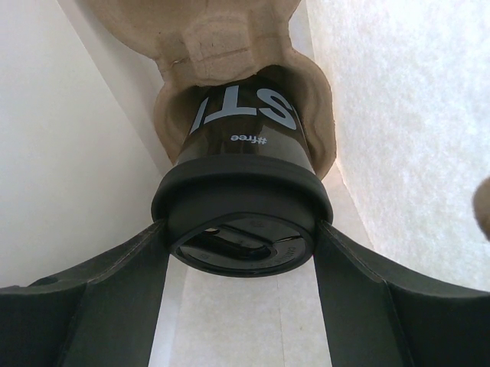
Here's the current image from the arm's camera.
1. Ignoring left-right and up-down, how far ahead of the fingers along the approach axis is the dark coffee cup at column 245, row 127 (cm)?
In the gripper's forward direction, the gap from the tips to the dark coffee cup at column 245, row 127 measures 3.9 centimetres.
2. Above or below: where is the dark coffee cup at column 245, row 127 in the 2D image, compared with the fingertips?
In the 2D image, the dark coffee cup at column 245, row 127 is above the fingertips.
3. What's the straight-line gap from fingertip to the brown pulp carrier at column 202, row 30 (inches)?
Distance from the claw tips to the brown pulp carrier at column 202, row 30 is estimated at 4.2 inches.
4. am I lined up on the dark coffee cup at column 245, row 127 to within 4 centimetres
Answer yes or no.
Yes
